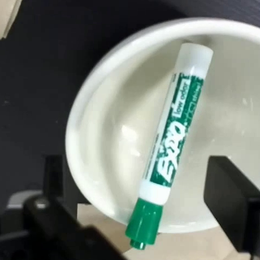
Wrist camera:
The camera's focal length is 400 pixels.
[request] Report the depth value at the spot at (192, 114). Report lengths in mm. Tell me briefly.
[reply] 222 millimetres.
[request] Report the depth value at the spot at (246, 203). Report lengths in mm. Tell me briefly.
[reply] 138 millimetres.
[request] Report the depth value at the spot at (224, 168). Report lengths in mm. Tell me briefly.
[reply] 156 millimetres.
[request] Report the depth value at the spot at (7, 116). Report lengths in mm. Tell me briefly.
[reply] 256 millimetres.
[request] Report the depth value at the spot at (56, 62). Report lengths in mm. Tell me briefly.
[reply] 244 millimetres.
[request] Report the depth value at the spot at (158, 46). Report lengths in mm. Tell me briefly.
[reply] 232 millimetres.
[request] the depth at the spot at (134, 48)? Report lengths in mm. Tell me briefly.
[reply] It's about 189 millimetres away.
